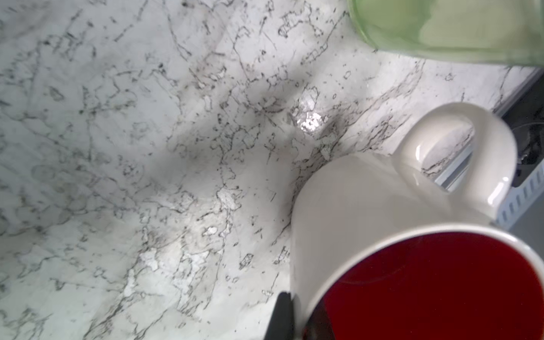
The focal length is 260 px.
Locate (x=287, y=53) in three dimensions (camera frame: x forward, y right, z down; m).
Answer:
(0.128, 0.008, -0.056)

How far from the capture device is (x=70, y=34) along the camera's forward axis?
0.331ft

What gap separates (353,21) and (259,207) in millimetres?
110

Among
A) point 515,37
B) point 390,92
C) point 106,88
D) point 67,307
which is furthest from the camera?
point 390,92

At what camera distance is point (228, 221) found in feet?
0.48

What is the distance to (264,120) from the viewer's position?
0.14m

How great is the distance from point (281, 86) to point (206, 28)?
0.04m

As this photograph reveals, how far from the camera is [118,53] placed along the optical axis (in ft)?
0.35

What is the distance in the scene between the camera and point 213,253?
0.488 feet

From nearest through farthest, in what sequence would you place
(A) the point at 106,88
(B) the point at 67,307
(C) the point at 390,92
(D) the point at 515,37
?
1. (D) the point at 515,37
2. (A) the point at 106,88
3. (B) the point at 67,307
4. (C) the point at 390,92

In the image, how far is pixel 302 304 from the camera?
7.7 cm

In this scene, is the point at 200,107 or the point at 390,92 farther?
the point at 390,92

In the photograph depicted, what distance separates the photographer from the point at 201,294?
15.4 cm

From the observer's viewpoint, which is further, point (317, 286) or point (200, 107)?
point (200, 107)

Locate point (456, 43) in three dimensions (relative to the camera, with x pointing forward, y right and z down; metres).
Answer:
(0.089, 0.069, -0.044)

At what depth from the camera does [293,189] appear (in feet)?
0.50

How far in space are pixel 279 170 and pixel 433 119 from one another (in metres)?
0.08

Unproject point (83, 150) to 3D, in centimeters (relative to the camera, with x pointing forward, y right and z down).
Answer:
(11.4, -7.9, -0.8)

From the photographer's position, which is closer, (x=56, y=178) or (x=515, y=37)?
(x=515, y=37)

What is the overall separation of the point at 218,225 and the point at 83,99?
81mm

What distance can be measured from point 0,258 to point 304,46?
16.1 cm

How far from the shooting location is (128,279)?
13.7 cm

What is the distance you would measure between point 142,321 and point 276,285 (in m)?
0.08
